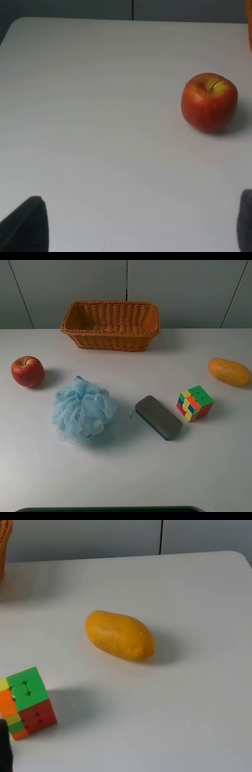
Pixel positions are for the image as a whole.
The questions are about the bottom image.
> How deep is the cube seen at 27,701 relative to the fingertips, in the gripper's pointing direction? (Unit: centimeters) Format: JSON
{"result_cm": 20.7}
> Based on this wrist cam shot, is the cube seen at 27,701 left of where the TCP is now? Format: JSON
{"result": true}
